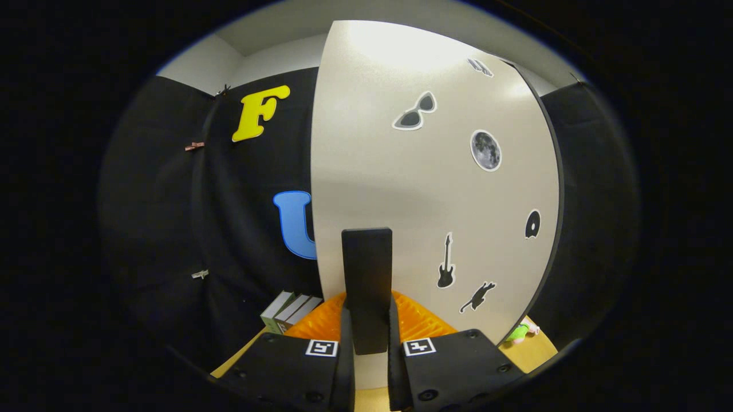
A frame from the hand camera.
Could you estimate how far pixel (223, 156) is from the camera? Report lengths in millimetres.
612 mm
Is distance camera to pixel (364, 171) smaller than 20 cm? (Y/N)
Y
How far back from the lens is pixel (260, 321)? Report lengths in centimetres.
63.2 cm
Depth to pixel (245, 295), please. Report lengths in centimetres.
62.9 cm
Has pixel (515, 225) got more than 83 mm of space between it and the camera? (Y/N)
Y
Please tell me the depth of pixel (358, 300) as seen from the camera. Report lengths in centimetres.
11.8 cm
